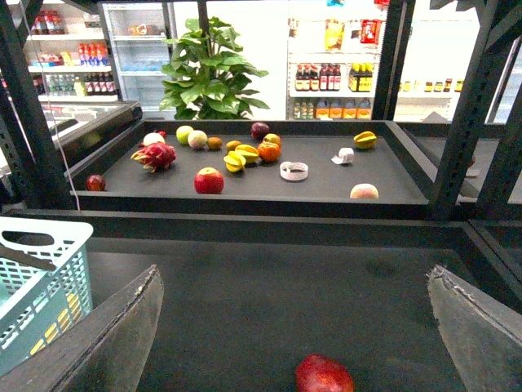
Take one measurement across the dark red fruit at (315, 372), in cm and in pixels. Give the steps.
Physical size ≈ 8.0 cm
Edge pixels: (295, 372), (348, 372)
Apparent size = 348 − 295 = 53 px
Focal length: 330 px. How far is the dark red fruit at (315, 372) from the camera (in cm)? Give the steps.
Depth = focal length × physical size / apparent size = 330 × 8.0 / 53 = 49.8 cm
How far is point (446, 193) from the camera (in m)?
0.771
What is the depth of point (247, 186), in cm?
107.2
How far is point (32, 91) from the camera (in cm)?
77.2
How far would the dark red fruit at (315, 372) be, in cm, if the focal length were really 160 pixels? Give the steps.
Depth = focal length × physical size / apparent size = 160 × 8.0 / 53 = 24.2 cm
